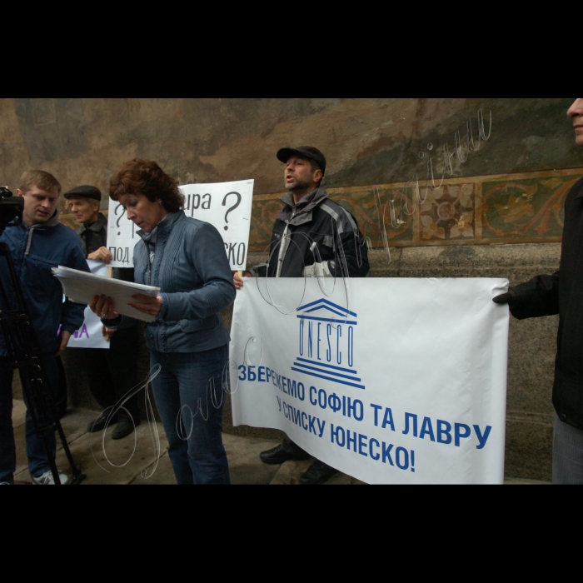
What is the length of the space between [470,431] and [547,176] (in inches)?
72.8

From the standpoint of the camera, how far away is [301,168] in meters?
2.40

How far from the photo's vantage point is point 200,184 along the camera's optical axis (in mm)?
2955

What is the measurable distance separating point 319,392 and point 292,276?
69 cm

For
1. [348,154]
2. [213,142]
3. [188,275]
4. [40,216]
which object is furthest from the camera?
[213,142]

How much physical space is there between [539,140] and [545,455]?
196 centimetres

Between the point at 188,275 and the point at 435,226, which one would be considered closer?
the point at 188,275

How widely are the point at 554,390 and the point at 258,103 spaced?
2.92 m

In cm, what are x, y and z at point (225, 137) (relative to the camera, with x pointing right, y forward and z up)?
(-58, 340, 135)

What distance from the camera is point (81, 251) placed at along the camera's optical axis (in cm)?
251

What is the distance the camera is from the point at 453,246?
8.65ft

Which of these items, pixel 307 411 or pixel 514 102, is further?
pixel 514 102

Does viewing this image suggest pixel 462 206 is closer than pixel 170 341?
No

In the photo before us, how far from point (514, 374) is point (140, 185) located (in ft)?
8.00

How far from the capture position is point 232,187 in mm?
2850

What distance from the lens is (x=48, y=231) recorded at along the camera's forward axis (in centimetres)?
239

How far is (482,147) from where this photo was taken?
8.43 feet

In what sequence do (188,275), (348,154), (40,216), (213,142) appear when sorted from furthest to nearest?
1. (213,142)
2. (348,154)
3. (40,216)
4. (188,275)

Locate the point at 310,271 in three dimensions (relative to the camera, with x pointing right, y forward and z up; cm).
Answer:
(10, 216, 11)

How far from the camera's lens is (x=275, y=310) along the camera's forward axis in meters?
2.07

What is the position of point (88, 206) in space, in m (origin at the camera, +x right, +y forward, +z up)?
(-1.76, 3.36, 0.74)

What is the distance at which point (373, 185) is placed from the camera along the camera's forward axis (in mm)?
2855

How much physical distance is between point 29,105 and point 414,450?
5.11 m
